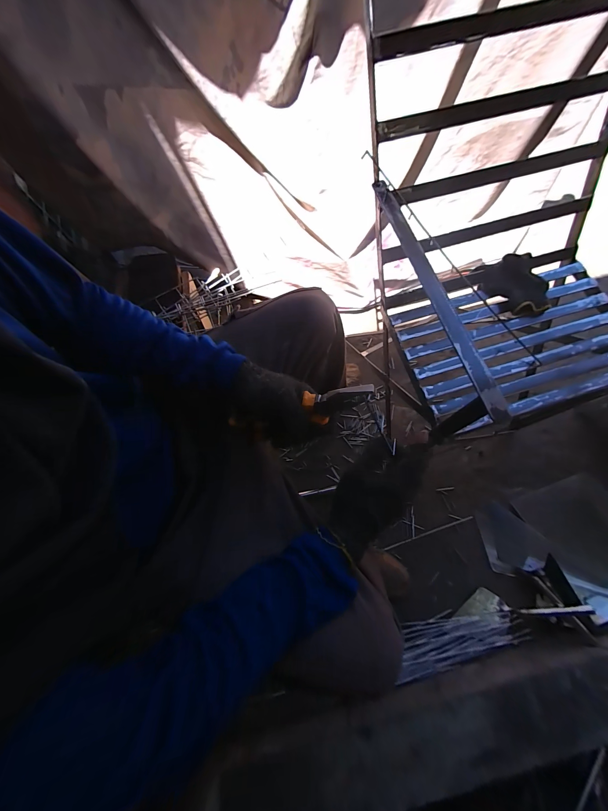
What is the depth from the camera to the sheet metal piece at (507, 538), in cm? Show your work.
Edge pixels: (491, 502), (515, 572)
Real size across the line of sight ≈ 20.2 cm
Size in the image = √((515 - 491)² + (572 - 502)²) = 74 px
Focal length ≈ 280 px
Distance from the camera = focal length · real size / size in the image = 280 · 20.2 / 74 = 76.4 cm
